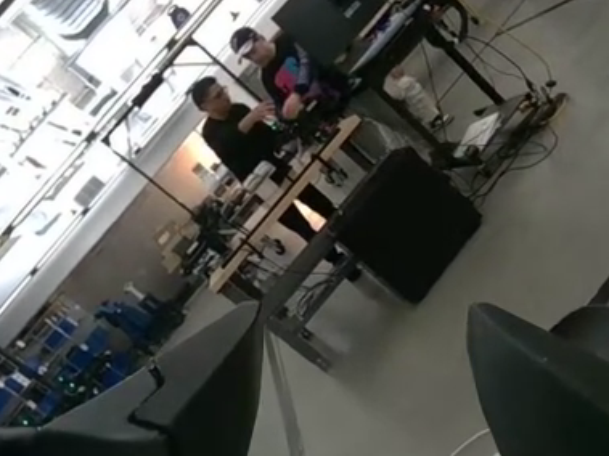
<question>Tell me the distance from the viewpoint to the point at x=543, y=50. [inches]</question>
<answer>145.4 in</answer>
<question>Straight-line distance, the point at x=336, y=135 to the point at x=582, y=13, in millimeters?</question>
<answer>2126 mm</answer>
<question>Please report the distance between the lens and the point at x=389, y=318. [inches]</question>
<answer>113.7 in</answer>
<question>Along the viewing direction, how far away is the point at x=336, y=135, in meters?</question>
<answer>2.937 m</answer>
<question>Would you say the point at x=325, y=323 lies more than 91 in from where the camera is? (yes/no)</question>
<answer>Yes</answer>
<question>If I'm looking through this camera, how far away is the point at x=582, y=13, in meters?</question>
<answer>3.583 m</answer>
